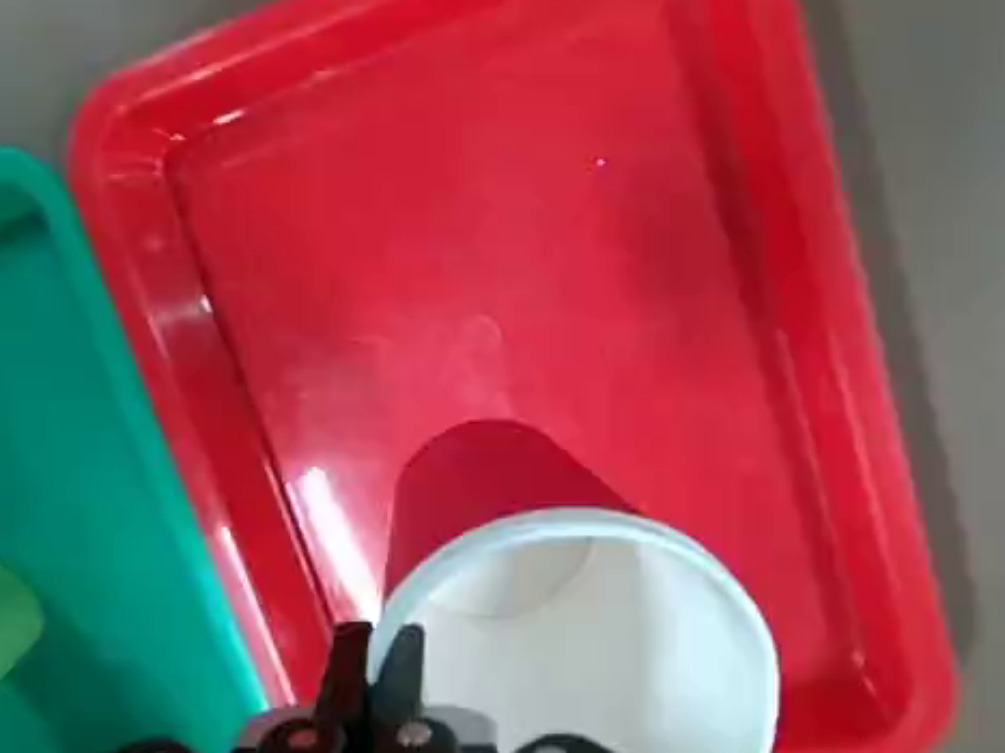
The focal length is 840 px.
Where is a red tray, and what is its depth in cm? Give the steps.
Location: (506, 171)
Endpoints: (175, 453), (863, 286)
Size in pixels = √((863 − 175)² + (453 − 286)²) = 708 px
Real size ≈ 25.4 cm
Distance = focal length × real size / size in pixels = 840 × 25.4 / 708 = 30.1 cm
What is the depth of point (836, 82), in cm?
27.6
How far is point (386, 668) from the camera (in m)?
0.130
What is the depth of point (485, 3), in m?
0.291
